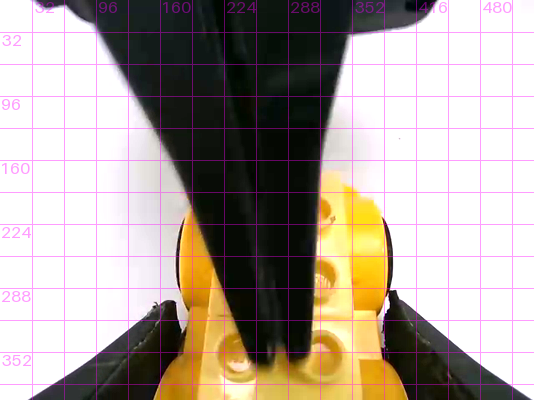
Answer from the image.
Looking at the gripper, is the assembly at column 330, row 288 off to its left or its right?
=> right
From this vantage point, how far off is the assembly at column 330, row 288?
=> around 7.1 cm
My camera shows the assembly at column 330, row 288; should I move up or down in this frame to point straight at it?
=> up
